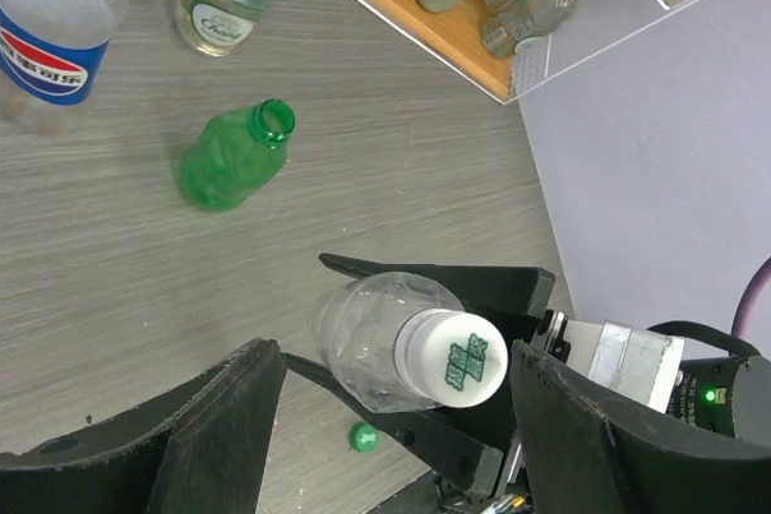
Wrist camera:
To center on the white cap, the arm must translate right.
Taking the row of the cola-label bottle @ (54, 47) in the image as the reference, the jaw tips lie below it.
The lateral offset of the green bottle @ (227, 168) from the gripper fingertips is 12.8 cm to the left.
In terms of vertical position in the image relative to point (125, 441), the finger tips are further up.
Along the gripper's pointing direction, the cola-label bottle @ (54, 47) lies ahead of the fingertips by 20.2 cm.
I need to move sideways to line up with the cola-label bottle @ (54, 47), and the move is 19.1 cm to the left.
